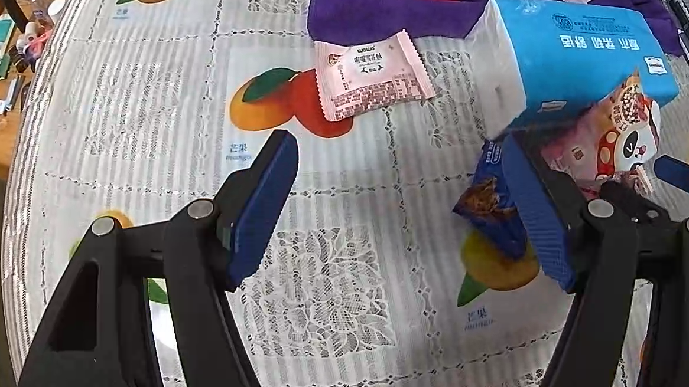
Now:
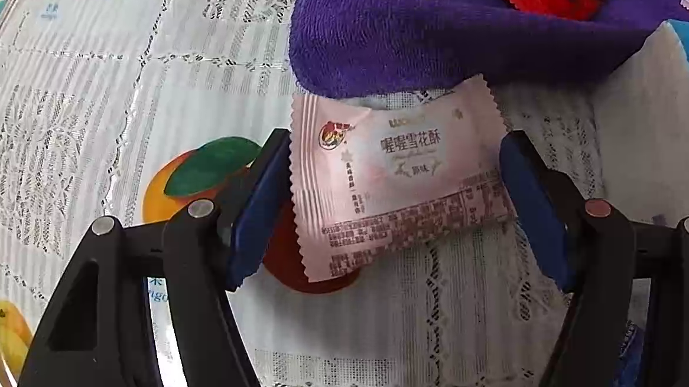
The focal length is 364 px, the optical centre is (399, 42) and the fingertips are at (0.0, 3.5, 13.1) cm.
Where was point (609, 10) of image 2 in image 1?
out of view
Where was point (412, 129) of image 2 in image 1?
[368, 53]
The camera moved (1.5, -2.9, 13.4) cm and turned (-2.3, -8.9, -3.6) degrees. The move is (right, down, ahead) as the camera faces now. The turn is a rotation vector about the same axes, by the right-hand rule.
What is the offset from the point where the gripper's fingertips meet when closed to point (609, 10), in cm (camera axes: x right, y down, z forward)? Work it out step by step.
Same point in image 1: out of view, so can't triangulate
Depth: about 16.5 cm
Right of the camera: about 10.9 cm
Down from the camera: about -1.7 cm
Offset = (right, down, depth) - fingertips = (10.9, -1.7, 16.5) - (0.0, 3.5, 13.1) = (10.9, -5.2, 3.4) cm
Between the fingers? no
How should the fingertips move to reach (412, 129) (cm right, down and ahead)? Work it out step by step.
Same point in image 1: (368, 53)
Lens distortion: small
With the camera's turn undone = (368, 53) rotated by (2.3, 8.9, 3.6) degrees = (424, 38)
Shift in y = 38 - 129 = -91 px
Pixels from centre = 38 - 42 = -4 px
Depth = (focal length * move down - pixels from centre * move ahead) / shift = (364 * (-2.9) - (-4) * 13.4) / (-91) = (-1055.6 - (-53.6)) / (-91) = -1002 / (-91) = 11.0 cm
Right of the camera = (x - centre x) * depth / focal length = (412 - 399) * 11.0 / 364 = 0.4 cm
Down from the camera = (y - centre y) * depth / focal length = (129 - 42) * 11.0 / 364 = 2.6 cm
Offset = (right, down, depth) - fingertips = (0.4, 2.6, 11.0) - (0.0, 3.5, 13.1) = (0.4, -0.9, -2.1) cm
Between the fingers? maybe
